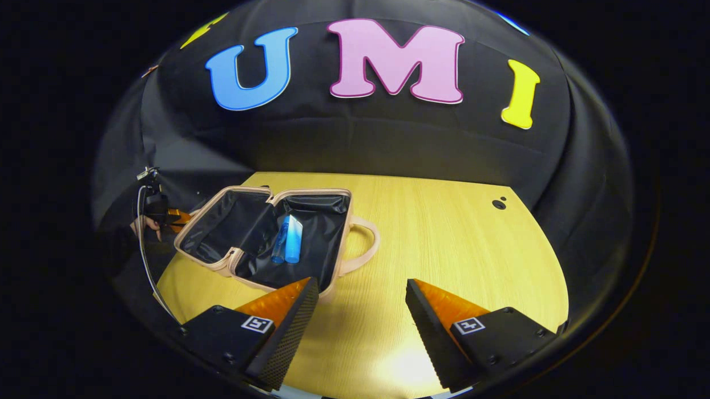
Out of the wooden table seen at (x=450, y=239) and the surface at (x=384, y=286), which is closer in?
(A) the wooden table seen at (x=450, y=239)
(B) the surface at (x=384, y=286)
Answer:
(B)
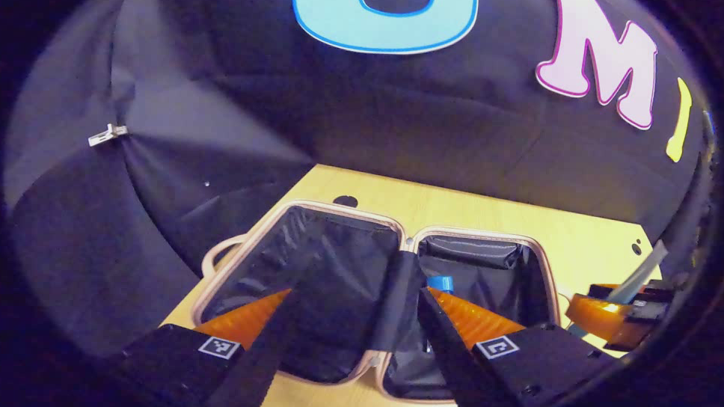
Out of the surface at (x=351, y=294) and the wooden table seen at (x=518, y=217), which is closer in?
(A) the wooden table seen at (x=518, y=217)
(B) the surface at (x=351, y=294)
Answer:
(B)
